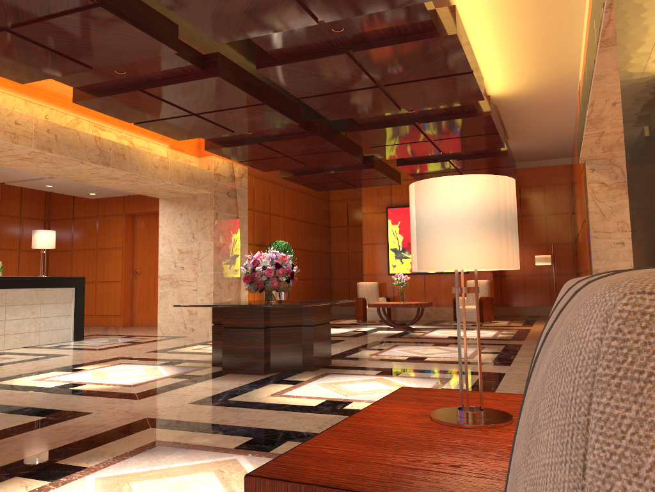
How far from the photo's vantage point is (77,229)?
1407cm

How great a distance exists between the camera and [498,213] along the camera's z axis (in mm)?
1674

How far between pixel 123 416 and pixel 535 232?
520 inches

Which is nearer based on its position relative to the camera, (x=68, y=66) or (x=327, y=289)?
(x=68, y=66)

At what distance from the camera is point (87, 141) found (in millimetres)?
8154

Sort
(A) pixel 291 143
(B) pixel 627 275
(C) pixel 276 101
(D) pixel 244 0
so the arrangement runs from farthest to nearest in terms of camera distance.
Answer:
(A) pixel 291 143, (C) pixel 276 101, (D) pixel 244 0, (B) pixel 627 275

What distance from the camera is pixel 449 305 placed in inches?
544

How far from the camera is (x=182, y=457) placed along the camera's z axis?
3192 mm

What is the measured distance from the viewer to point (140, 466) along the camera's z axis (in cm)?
304

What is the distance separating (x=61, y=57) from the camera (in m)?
5.75

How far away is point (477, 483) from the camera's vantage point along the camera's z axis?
1.19 m

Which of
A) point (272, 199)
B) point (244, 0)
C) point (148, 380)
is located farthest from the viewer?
point (272, 199)

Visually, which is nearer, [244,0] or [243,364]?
[244,0]

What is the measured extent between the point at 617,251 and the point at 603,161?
4.47 ft

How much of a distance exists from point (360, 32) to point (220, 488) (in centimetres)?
428

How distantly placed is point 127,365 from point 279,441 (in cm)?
409

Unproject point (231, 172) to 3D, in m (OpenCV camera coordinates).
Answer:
(-1.99, -1.05, 11.73)

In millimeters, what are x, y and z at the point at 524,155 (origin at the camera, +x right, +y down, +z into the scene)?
(5151, -1771, 14795)

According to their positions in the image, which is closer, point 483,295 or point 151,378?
point 151,378

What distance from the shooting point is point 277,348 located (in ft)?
20.3

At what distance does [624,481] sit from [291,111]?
808 cm

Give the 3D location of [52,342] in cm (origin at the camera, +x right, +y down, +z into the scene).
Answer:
(-472, 204, 972)

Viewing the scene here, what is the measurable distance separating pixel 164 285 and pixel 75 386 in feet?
19.3
